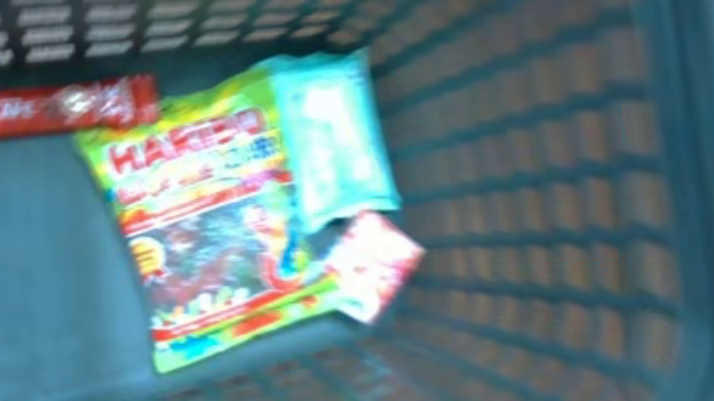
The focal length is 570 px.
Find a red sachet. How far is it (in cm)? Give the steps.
Location: (115, 103)
Opposite edges: (26, 89), (30, 135)
Apparent span = sqrt((30 - 26)^2 + (135 - 89)^2) = 46 px
Actual span ≈ 2.8 cm
Distance from the camera = focal length * actual span / apparent span = 570 * 2.8 / 46 = 34.7 cm
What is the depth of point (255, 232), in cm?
37.7
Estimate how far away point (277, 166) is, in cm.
38.5
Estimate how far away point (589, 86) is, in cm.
28.3
